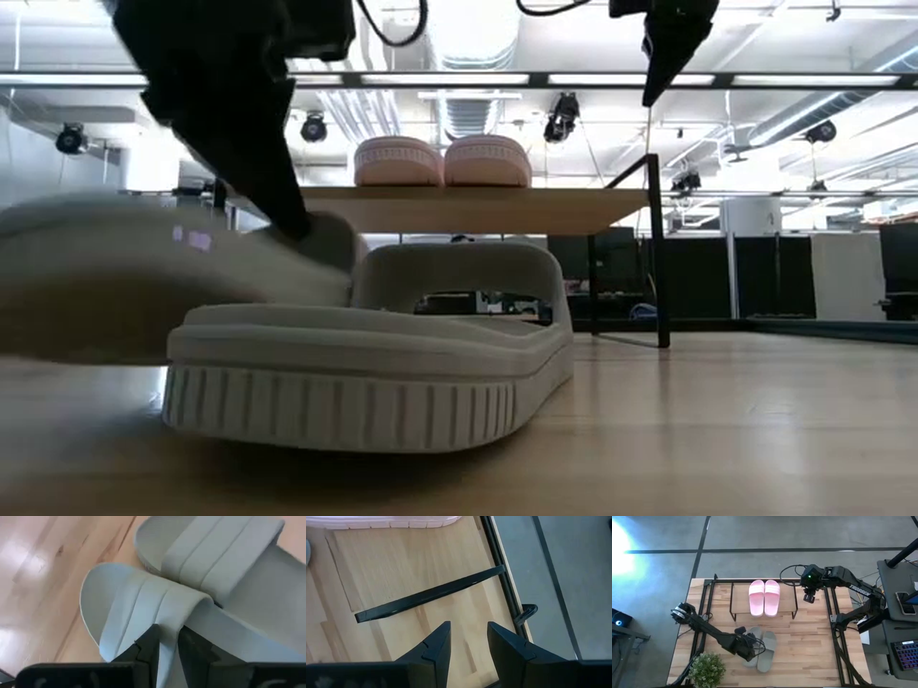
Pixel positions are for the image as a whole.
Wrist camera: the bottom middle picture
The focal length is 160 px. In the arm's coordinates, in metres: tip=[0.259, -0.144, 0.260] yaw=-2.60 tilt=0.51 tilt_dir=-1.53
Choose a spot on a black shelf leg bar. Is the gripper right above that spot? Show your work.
Black shelf leg bar: pixel (430, 595)
Going straight down, the gripper lands at: (433, 619)
Error right in the picture: about -0.023 m
Error up in the picture: about 0.035 m
Picture right, in the arm's axes = (cos(yaw), sin(yaw)) = (cos(-2.60), sin(-2.60)) = (-0.857, -0.516)
Picture up, in the arm's axes = (-sin(yaw), cos(yaw)) = (0.516, -0.857)
Move = error right * picture right + error up * picture up = -0.023 * (-0.857, -0.516) + 0.035 * (0.516, -0.857) = (0.038, -0.018) m
Target = tip + move = (0.259, -0.144) + (0.038, -0.018) = (0.297, -0.162) m
Distance to move = sqrt(0.038^2 + (-0.018)^2) = 0.042 m
Lined up (within 0.02 m)? 0.042 >= 0.02, so no
